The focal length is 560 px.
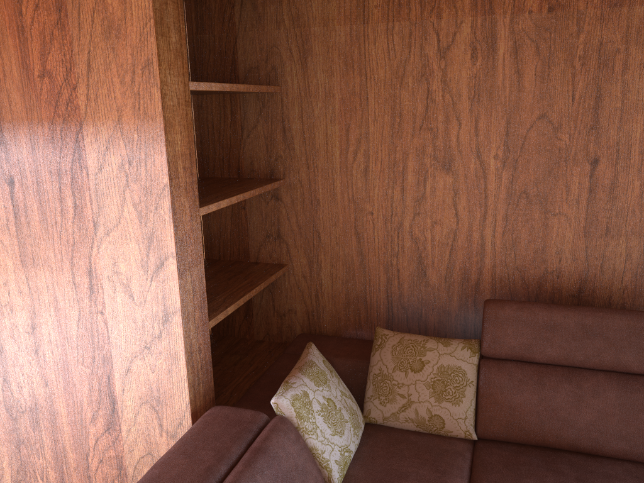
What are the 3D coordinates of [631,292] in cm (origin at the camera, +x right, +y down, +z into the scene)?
(111, 17, 206)

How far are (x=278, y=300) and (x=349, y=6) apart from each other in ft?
4.15

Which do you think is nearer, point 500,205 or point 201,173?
point 500,205

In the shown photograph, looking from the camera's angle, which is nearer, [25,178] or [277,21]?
[25,178]

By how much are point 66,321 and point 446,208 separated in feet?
4.66

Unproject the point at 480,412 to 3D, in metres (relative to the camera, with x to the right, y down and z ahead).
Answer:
(0.53, 0.59, 1.97)

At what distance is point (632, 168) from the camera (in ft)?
6.42

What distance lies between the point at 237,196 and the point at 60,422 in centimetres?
99

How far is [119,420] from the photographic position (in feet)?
6.07

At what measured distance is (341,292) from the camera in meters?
2.42

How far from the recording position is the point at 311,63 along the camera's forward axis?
2.21 m

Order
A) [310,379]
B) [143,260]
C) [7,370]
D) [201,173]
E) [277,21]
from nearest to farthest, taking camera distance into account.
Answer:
[143,260] → [310,379] → [7,370] → [277,21] → [201,173]

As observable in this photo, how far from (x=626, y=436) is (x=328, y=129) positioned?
153 cm

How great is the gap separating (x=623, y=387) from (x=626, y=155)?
0.80 m

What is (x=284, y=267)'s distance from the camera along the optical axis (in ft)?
7.93

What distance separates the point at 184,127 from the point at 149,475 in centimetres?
95

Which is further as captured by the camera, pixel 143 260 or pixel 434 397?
pixel 434 397

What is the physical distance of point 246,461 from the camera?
1.48 meters

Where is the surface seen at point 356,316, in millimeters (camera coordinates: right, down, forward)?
(109, 313, 2422)

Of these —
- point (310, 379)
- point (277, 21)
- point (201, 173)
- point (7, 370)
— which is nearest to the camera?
point (310, 379)

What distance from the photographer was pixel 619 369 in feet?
6.22

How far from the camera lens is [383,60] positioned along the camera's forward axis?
6.98ft

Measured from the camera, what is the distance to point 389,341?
211 cm
